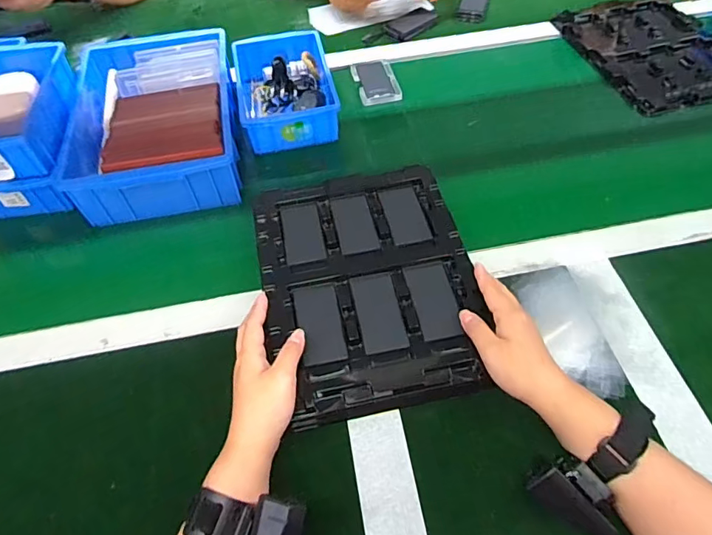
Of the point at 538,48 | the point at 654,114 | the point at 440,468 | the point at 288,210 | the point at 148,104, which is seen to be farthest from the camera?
the point at 538,48

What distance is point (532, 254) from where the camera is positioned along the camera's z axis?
56.8 cm

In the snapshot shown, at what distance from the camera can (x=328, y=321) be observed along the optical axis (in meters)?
0.482

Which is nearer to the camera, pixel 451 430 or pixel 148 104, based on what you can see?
pixel 451 430

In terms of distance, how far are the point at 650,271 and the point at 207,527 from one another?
0.503 meters

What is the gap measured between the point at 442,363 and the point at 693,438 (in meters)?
0.233

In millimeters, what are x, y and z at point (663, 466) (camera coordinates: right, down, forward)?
(237, 154, 377)

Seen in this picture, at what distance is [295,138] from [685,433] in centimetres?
55.3

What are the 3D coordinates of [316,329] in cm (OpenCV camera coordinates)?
(-3.9, 6.0, 47.7)

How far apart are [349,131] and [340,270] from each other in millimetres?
281

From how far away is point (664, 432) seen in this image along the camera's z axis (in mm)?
448

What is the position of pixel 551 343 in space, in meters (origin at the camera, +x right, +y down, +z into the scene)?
(0.200, 0.078, 0.501)

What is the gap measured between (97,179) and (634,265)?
62.5cm

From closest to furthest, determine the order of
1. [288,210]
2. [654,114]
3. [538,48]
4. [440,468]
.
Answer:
1. [440,468]
2. [288,210]
3. [654,114]
4. [538,48]

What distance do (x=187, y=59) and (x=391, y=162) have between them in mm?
326

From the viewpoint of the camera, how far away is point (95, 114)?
0.693 meters

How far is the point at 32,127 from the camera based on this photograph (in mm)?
570

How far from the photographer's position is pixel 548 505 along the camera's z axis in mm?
389

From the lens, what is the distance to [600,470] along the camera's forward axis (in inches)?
14.98

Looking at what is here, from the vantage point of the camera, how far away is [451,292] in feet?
1.627

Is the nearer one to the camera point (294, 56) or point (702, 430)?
point (702, 430)

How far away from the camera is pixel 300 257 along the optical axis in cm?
53.3

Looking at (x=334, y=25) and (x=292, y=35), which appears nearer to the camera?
(x=292, y=35)
